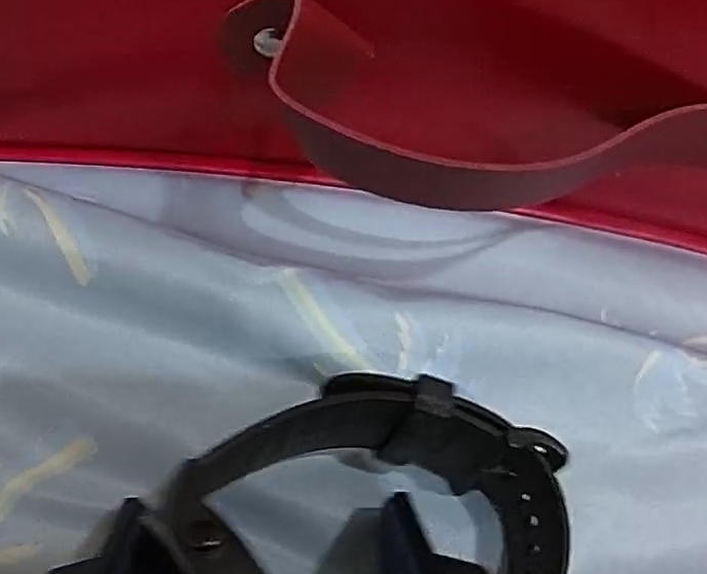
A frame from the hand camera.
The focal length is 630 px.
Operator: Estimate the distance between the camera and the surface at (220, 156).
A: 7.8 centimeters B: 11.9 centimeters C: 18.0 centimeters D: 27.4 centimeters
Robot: C
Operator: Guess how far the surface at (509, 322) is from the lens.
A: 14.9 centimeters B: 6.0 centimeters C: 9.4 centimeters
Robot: A
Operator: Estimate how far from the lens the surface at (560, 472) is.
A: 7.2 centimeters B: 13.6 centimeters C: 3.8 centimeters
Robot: B
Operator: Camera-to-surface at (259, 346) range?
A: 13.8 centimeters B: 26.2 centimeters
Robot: A
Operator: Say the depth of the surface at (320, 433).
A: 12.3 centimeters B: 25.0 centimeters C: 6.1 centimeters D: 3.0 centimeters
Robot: A
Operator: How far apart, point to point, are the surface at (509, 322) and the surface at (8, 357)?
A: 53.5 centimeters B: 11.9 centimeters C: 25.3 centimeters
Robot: B
